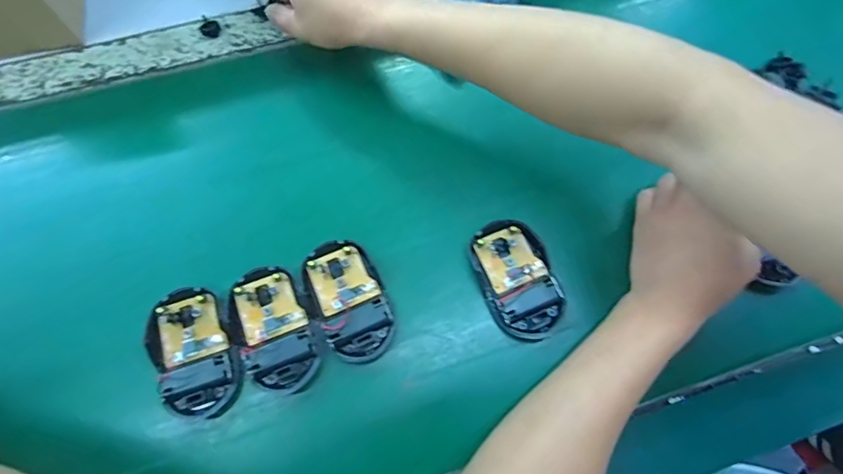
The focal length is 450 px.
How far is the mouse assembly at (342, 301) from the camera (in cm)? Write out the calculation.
Endpoints: (320, 245), (376, 360)
Physical span ≈ 10.1 cm
Span in pixels = √((376 - 320)² + (360 - 245)²) = 128 px
Depth = focal length × physical span / span in pixels = 450 × 10.1 / 128 = 35.5 cm
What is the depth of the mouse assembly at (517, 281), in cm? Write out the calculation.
Endpoints: (491, 222), (540, 340)
Physical span ≈ 10.4 cm
Span in pixels = √((540 - 491)² + (340 - 222)²) = 128 px
Depth = focal length × physical span / span in pixels = 450 × 10.4 / 128 = 36.6 cm
